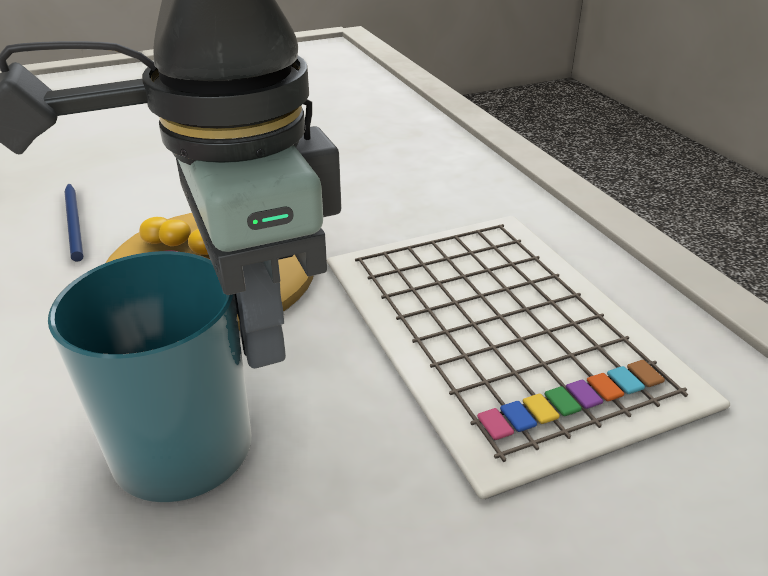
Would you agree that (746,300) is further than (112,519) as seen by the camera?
Yes

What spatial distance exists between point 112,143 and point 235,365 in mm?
512

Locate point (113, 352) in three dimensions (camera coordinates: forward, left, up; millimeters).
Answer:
(397, 155, -37)

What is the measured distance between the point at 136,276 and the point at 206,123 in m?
0.143

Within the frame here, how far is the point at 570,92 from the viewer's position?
9.815ft

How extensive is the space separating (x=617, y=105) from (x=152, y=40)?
1832 mm

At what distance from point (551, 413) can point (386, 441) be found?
3.98 inches

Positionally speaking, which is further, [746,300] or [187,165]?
[746,300]

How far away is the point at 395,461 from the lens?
1.322ft

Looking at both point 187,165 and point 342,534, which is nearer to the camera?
point 187,165

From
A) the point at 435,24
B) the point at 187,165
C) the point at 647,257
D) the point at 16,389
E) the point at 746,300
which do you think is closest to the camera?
the point at 187,165

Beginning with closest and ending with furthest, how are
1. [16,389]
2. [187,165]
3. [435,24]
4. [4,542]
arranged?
[187,165]
[4,542]
[16,389]
[435,24]

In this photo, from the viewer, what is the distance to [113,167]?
726mm

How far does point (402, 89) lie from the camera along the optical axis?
2.988 feet

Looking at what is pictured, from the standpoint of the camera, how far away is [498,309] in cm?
51.1

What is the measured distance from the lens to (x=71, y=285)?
0.359 meters

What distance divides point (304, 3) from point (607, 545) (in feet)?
8.132

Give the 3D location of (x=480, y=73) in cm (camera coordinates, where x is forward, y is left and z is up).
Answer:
(295.1, -41.2, 91.6)

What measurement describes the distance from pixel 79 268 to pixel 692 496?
0.481 m

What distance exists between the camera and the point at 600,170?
2.373m

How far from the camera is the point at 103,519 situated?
1.221ft

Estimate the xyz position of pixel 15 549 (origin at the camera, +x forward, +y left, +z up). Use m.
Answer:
(0.358, 0.191, -0.135)

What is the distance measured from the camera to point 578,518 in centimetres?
37.0
